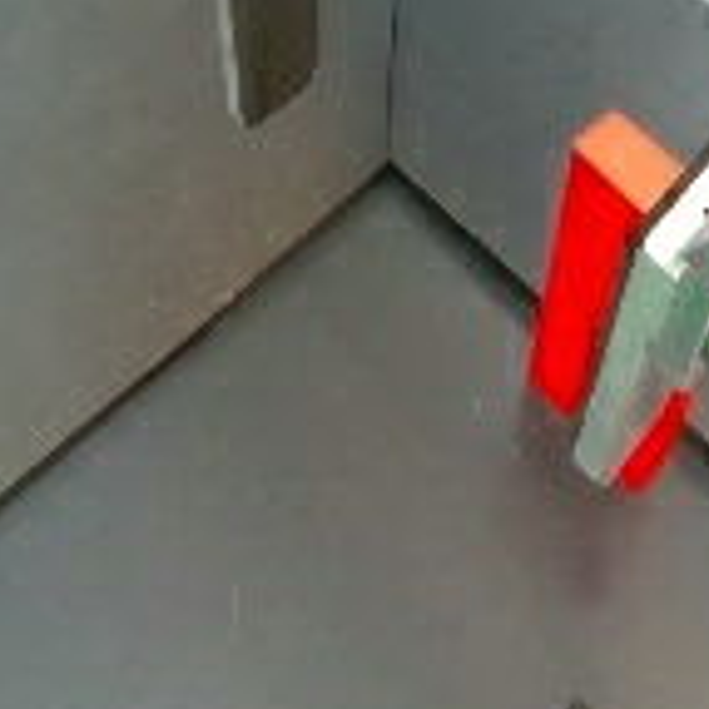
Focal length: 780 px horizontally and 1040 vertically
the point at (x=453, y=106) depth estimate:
395 millimeters
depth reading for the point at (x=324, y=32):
393 millimeters
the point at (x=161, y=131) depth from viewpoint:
351 millimeters
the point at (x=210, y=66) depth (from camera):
362 millimeters
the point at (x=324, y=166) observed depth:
394 millimeters
